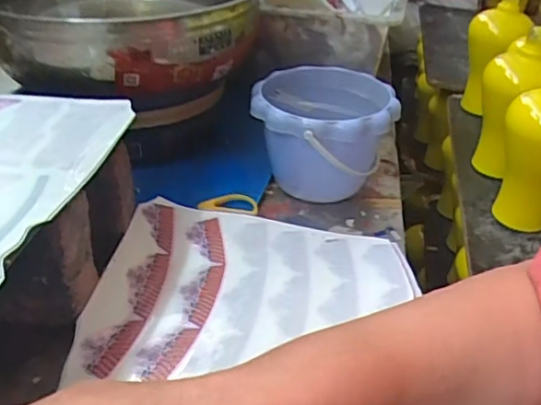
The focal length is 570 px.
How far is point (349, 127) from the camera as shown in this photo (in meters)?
0.559

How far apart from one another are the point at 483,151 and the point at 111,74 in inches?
22.49

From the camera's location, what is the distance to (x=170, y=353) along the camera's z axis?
1.493ft

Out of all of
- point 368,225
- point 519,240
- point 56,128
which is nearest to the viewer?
point 56,128

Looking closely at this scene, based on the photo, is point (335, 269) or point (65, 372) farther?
point (335, 269)

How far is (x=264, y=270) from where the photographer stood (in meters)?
0.543

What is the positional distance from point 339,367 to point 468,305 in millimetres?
98

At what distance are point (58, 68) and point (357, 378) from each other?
42.7cm

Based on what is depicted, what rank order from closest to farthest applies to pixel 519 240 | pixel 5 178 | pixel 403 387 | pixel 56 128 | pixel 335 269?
pixel 403 387, pixel 5 178, pixel 56 128, pixel 335 269, pixel 519 240

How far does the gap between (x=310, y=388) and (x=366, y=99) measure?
47.1 cm

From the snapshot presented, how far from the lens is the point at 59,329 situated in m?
0.474

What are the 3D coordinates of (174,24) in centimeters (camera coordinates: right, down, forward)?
(-8.9, -16.6, 53.2)

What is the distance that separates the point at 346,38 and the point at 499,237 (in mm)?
339

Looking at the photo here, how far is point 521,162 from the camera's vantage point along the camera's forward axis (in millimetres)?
688

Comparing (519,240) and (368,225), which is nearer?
(368,225)

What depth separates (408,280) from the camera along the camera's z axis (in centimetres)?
53.9

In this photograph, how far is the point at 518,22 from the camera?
1050 mm

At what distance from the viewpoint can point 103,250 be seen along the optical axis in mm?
499

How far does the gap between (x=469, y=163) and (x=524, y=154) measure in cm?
20.4

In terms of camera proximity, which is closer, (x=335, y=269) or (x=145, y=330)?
(x=145, y=330)

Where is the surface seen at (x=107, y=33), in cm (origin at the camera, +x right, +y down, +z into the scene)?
(-14.8, -15.3, 51.8)

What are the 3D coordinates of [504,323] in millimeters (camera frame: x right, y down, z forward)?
(123, 64, 300)

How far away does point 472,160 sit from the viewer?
2.903 ft
